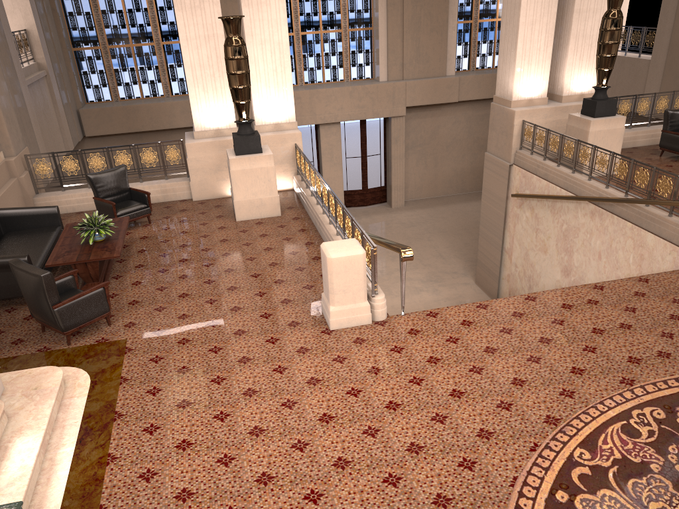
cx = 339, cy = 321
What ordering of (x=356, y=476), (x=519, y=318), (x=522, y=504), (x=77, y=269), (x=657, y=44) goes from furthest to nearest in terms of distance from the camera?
(x=657, y=44), (x=77, y=269), (x=519, y=318), (x=356, y=476), (x=522, y=504)

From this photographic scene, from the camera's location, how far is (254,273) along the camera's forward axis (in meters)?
7.31

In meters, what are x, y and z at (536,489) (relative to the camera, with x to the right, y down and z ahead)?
(1.35, 1.15, 3.99)

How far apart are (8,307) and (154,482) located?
3.85 meters

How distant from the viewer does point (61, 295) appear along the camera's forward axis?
6229mm

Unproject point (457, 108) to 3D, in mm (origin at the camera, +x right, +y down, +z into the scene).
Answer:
(3585, -6497, 17796)

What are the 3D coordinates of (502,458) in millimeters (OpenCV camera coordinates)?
(1190, 1001, 4252)

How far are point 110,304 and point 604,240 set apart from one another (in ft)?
22.9

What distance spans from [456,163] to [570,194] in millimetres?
9713

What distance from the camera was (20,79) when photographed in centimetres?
1084

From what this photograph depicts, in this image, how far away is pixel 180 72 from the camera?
15920 millimetres

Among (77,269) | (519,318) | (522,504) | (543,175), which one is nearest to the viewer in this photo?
(522,504)

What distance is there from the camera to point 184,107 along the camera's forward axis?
50.9 feet

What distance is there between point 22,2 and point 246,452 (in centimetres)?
1252

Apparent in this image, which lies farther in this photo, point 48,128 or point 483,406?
point 48,128

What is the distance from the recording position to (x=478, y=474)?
413cm

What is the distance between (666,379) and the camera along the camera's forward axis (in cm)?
500

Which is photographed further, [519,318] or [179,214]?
[179,214]

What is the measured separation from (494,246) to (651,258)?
4479 millimetres

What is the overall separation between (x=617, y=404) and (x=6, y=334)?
604 centimetres

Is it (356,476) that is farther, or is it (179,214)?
(179,214)

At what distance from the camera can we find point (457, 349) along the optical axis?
18.2 feet

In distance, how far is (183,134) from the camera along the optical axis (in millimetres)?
16370
